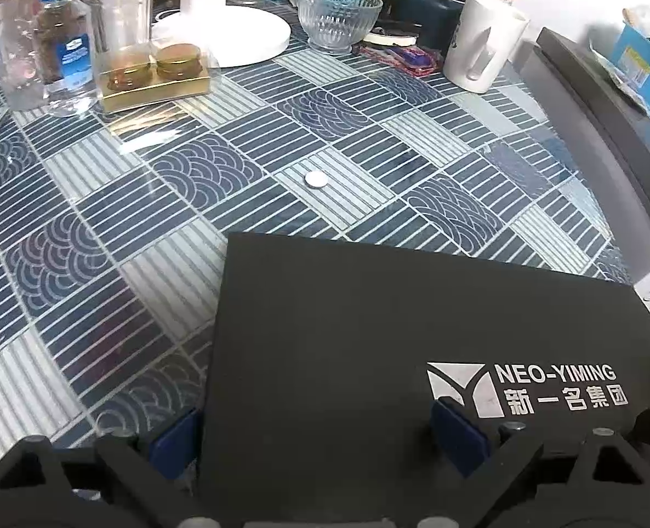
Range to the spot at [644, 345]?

Roughly 20.5 cm.

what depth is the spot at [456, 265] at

It's 22.3 cm away.

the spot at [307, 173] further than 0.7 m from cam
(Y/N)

N

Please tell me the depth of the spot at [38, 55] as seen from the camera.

Looks like 26.9 cm.

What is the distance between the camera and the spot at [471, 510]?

I'd estimate 6.0 cm.

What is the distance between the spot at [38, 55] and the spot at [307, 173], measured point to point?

27.9 cm

